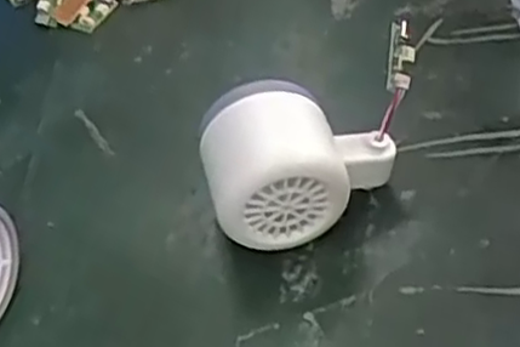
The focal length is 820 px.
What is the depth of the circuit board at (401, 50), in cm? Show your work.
Endpoints: (397, 20), (392, 90)
Real size ≈ 3.2 cm
Apparent size = sqrt((397 - 392)^2 + (90 - 20)^2) = 70 px
Depth = focal length * real size / apparent size = 820 * 3.2 / 70 = 37.5 cm
